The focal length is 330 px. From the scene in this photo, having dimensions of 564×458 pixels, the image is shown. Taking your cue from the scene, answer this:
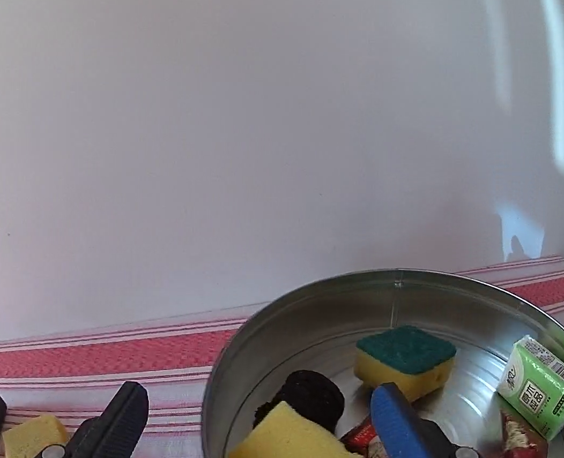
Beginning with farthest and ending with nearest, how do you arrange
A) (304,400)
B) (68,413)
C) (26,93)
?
(26,93), (68,413), (304,400)

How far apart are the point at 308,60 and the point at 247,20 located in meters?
0.07

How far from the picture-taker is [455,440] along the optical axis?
0.17 metres

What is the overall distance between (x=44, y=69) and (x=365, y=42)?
0.31 meters

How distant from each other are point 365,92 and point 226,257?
0.22 meters

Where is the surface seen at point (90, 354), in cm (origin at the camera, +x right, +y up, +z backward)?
(-20.0, -12.4, -28.2)

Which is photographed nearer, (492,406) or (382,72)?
(492,406)

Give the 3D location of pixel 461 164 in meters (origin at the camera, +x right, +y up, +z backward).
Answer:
(0.215, 0.087, -0.352)

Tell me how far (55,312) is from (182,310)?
0.522 ft

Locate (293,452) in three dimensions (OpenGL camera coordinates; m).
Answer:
(0.007, -0.098, -0.121)

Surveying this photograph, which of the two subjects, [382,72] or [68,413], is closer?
[68,413]

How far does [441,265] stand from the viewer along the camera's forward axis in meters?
0.39

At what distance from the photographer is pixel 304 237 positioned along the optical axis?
1.130 ft

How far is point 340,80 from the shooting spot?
298 millimetres

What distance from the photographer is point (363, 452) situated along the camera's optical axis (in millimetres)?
150

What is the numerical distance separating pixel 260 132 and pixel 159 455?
283 mm

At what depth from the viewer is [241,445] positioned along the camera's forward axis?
0.13 metres

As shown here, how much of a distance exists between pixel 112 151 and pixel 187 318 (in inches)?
7.66

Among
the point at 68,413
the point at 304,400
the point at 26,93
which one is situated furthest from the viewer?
the point at 26,93

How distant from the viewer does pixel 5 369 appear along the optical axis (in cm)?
25.2

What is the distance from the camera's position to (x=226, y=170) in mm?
307

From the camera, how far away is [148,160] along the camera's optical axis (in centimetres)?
28.9
